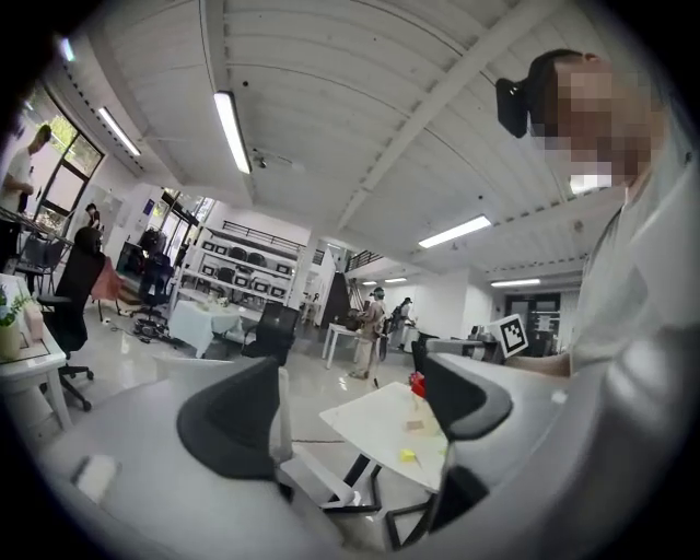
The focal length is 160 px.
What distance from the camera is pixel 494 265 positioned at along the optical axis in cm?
324.7

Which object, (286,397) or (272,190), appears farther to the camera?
(272,190)

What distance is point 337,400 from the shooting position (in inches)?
70.51

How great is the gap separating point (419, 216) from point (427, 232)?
0.551m

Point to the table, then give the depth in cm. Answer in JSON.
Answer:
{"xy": [372, 417], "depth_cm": 57.0}

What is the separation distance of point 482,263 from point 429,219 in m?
2.105

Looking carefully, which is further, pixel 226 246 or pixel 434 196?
pixel 226 246

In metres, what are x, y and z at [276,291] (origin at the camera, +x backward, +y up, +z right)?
(-2.701, -0.256, -1.354)

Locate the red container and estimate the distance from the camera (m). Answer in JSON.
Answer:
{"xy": [417, 383], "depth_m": 0.597}

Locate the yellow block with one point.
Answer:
(408,455)

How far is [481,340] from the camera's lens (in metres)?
0.246

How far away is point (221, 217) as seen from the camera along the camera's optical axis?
628.1 cm

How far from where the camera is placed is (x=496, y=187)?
4.798 ft

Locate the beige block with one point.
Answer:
[415, 426]

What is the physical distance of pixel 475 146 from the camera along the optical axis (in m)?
1.120

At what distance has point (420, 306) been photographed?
15.904 feet

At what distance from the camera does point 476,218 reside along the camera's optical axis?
1.620 meters

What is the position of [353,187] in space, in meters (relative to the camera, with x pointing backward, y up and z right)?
(-2.263, 1.332, 0.002)

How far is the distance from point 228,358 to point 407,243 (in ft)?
13.215

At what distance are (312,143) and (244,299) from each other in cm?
341.3

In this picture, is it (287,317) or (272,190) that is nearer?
(287,317)
